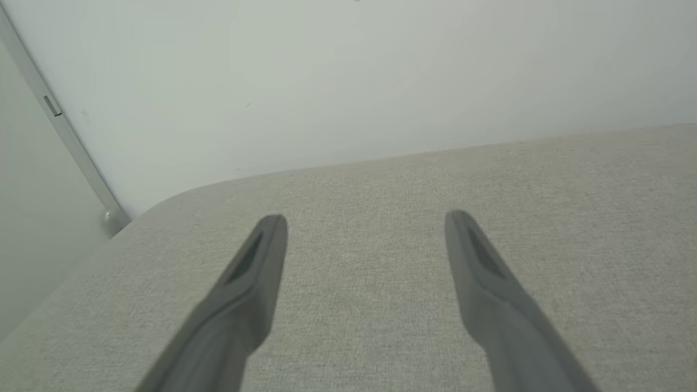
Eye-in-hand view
the surface at [229, 319] depth (inches) = 3.1
straight-line distance the surface at [571, 88] to the surface at [211, 199] (inches) = 20.1
Distance (the surface at [422, 69], the surface at [363, 40]) (inches) = 3.8
the surface at [452, 52] or the surface at [211, 199] farther away = surface at [452, 52]
the surface at [571, 88] depth value (inches) = 21.4
viewer distance to the surface at [159, 1] (inches) = 23.8
sensor-to-surface at [422, 69] distance (inches) = 22.7
